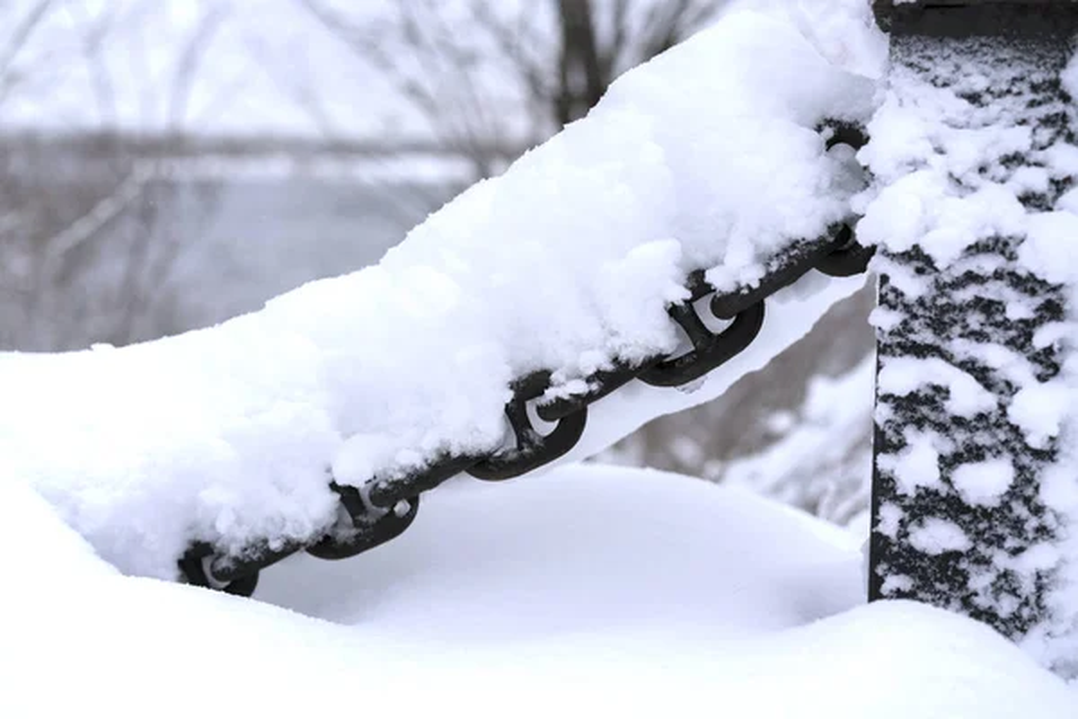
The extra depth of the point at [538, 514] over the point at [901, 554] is 0.33 m.
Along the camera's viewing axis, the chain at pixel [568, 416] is 1.43 m out.
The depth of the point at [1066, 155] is 1.29 m.
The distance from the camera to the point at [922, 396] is 1.32 m.
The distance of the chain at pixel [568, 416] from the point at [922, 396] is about 0.31 m.
